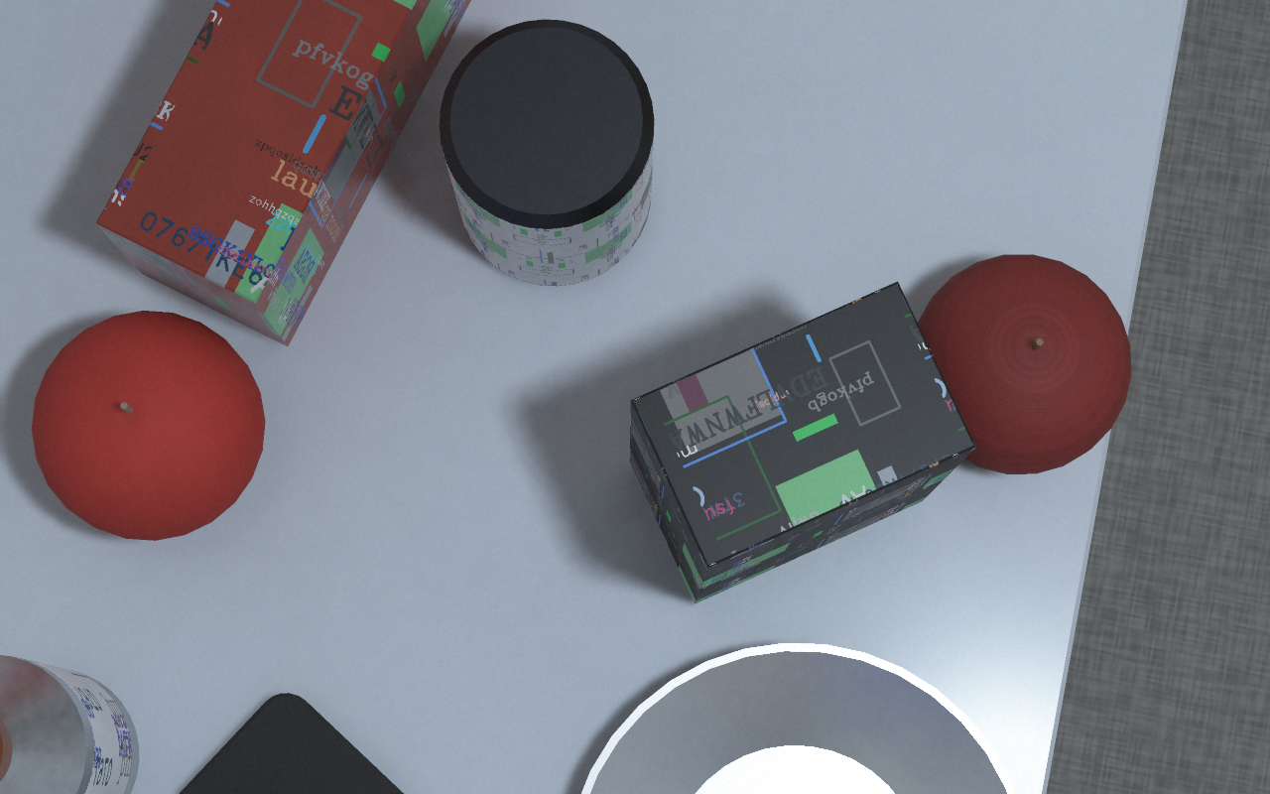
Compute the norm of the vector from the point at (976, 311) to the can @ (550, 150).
16.3 cm.
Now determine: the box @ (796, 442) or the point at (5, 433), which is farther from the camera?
The point at (5, 433).
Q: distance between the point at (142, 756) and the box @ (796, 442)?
29.7 cm.
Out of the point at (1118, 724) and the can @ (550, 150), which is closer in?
The can @ (550, 150).
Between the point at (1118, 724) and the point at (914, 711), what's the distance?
71.1 cm.
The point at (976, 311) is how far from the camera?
93.9 cm.
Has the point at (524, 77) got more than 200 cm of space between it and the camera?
No.
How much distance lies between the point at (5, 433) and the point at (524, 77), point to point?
25.2 cm.
